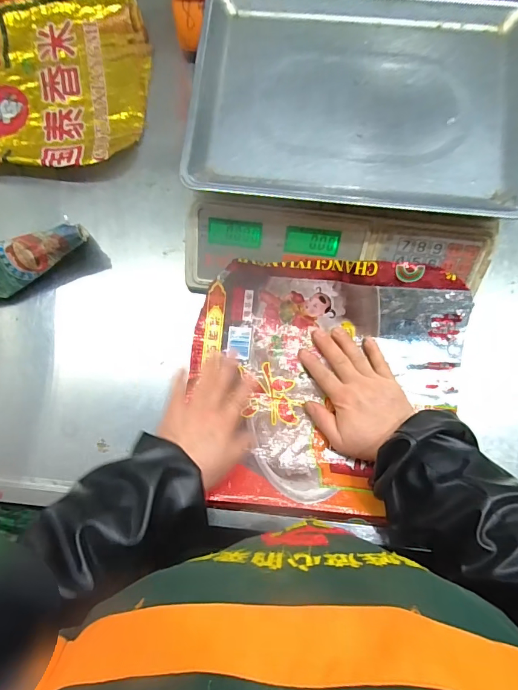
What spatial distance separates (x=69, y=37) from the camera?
22.98 inches

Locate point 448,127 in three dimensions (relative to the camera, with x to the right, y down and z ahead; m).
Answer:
(0.190, -0.216, 0.452)

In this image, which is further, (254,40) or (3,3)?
(3,3)

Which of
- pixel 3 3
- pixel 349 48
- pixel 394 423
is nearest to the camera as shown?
pixel 394 423

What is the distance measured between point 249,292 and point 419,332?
0.205 metres

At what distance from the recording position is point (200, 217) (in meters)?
0.454

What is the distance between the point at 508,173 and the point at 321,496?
0.369m

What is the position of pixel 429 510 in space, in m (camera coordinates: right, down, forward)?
(0.151, 0.150, 0.357)

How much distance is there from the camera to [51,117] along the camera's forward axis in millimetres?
556

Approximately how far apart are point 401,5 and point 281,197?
0.232 meters

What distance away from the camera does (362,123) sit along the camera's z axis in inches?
17.88

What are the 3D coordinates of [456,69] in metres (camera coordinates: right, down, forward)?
(0.201, -0.278, 0.467)

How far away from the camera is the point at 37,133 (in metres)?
0.547

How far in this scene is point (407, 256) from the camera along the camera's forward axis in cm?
46.3

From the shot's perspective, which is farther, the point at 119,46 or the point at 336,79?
the point at 119,46

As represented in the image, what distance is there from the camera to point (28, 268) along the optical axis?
18.64 inches

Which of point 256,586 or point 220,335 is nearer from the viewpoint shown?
point 256,586

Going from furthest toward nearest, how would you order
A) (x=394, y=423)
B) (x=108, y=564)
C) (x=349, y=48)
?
1. (x=349, y=48)
2. (x=394, y=423)
3. (x=108, y=564)

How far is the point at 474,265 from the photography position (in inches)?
18.11

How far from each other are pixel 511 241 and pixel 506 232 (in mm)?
12

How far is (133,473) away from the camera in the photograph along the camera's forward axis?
13.55 inches

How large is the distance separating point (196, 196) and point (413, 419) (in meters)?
0.320

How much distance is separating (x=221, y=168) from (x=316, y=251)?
0.430ft
